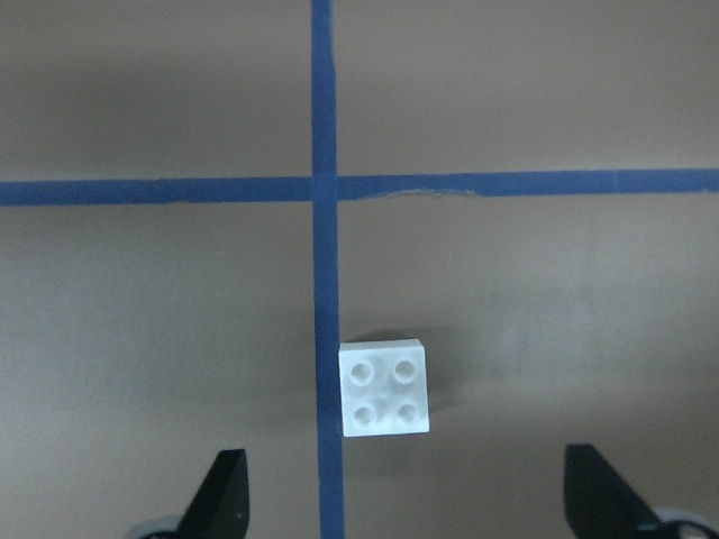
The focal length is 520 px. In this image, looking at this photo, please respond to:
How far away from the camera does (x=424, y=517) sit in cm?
21.9

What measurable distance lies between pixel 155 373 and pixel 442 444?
12.3cm

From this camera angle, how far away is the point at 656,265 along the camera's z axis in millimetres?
217

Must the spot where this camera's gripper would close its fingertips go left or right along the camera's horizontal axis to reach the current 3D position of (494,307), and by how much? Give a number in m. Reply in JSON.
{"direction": "right", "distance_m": 0.043}

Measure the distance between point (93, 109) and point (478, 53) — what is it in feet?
0.525

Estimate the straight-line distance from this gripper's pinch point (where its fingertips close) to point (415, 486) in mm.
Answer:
67

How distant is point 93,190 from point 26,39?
0.224ft

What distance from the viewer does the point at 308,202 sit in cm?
21.6

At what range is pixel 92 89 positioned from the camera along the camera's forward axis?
8.39 inches

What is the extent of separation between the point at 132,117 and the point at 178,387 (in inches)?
4.45

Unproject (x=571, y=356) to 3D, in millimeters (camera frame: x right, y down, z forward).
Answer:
(87, 37, 218)

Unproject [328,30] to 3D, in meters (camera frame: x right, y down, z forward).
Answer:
(-0.015, -0.099, 0.215)

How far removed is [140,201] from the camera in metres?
0.213

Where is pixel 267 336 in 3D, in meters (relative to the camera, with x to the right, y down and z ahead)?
(-0.040, 0.028, 0.216)

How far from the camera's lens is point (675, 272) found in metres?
0.217

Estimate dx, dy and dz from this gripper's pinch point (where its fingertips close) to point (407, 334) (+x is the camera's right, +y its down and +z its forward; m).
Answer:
(0.006, -0.031, 0.056)

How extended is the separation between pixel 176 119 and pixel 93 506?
167mm

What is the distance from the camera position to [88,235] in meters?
0.215

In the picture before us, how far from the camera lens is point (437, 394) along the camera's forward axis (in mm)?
218

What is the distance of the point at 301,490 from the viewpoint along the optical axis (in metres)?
0.218

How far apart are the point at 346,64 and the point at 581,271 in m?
0.130

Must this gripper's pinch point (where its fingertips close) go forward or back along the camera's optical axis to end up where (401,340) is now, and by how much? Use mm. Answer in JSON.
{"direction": "forward", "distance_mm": 51}
